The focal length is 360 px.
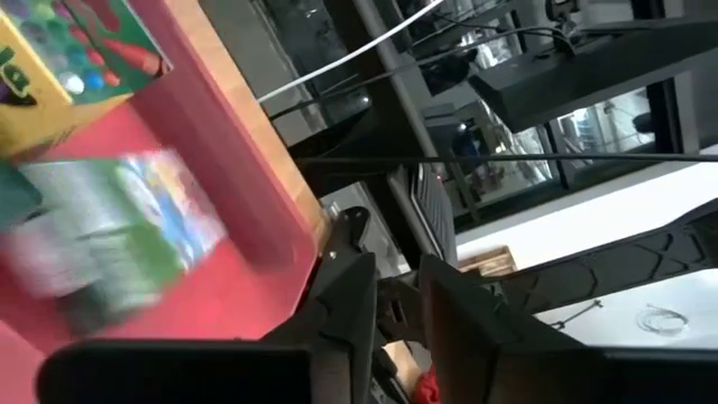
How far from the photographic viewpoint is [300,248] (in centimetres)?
29.6

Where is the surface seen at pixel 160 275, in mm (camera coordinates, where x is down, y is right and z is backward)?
(37, -108, -193)

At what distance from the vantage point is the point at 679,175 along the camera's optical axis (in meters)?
2.879

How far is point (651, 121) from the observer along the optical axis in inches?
122.11

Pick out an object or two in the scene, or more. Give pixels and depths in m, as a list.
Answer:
- blurred crayon box (108, 235): 0.176 m

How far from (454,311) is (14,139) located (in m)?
0.154

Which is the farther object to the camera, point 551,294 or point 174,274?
point 551,294

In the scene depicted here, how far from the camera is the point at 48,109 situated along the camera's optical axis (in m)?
0.121

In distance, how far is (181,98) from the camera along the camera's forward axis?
25.9 cm

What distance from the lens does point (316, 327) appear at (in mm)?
62

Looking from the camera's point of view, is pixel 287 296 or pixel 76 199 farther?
pixel 287 296

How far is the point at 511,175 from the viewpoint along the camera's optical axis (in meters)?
3.477

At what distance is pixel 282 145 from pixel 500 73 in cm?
49.8

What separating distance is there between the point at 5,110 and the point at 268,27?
2628 mm

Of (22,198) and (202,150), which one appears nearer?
(22,198)

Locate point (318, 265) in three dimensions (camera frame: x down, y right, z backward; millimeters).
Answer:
(64, -48, -390)

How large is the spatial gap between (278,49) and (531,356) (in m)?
2.677

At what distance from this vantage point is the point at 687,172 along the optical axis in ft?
9.385
